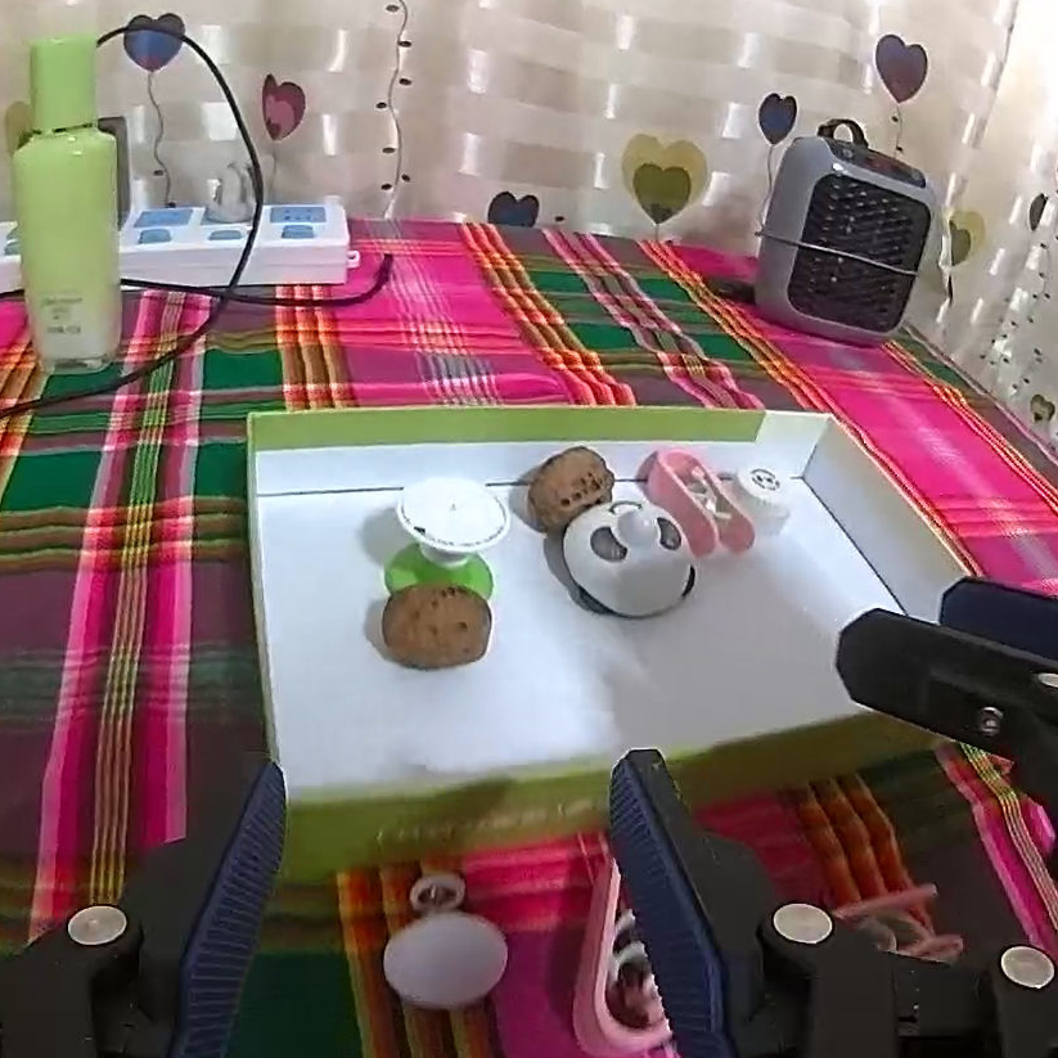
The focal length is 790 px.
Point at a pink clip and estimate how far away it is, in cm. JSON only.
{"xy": [678, 481], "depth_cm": 28.2}
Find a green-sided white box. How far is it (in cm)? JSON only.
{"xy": [414, 742], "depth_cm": 20.8}
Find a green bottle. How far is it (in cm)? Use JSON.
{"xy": [63, 174], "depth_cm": 26.7}
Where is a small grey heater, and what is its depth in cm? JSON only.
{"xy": [849, 214], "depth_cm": 40.9}
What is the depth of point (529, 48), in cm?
47.4
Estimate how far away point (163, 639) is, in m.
0.225
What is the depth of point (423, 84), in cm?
48.1
